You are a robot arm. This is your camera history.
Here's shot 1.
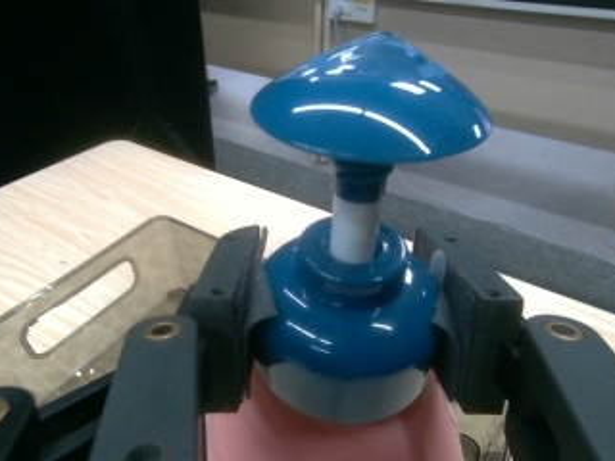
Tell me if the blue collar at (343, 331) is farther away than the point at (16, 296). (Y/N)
N
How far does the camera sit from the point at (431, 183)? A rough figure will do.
approximately 6 feet
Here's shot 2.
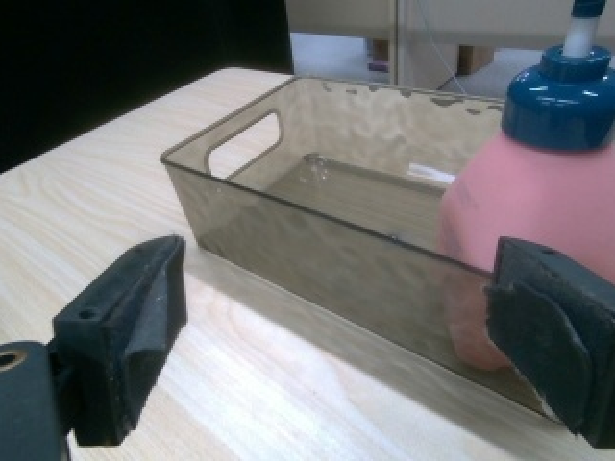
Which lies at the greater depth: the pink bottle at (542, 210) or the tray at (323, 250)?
the tray
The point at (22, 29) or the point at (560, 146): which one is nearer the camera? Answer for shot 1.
the point at (22, 29)
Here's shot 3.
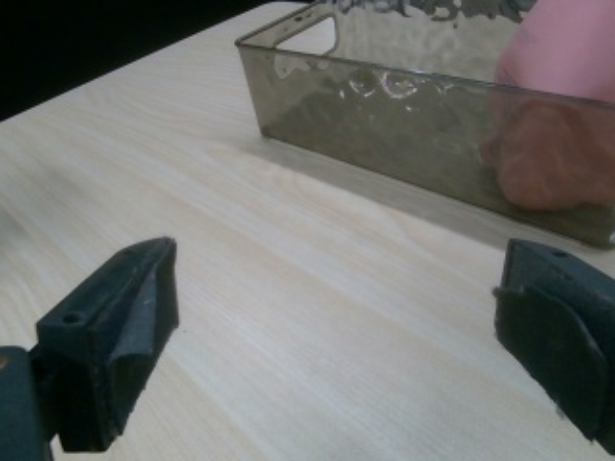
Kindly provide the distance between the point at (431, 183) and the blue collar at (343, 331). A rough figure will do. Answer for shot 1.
approximately 6 feet
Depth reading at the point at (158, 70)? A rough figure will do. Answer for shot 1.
approximately 4 feet
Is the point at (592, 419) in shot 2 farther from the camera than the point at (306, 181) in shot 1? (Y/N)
N
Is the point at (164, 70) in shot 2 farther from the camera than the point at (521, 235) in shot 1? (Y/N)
N
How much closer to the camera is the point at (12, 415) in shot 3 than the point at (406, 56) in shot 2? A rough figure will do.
5 feet
